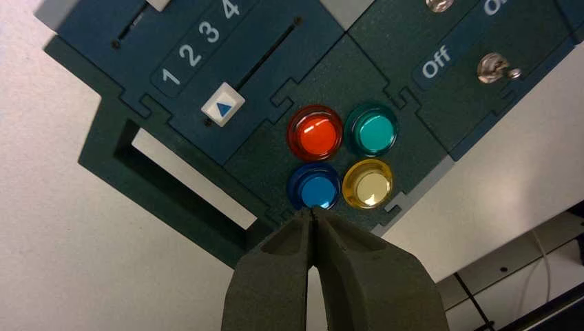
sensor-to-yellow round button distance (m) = 0.18
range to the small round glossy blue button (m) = 0.17
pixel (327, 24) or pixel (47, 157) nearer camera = pixel (327, 24)
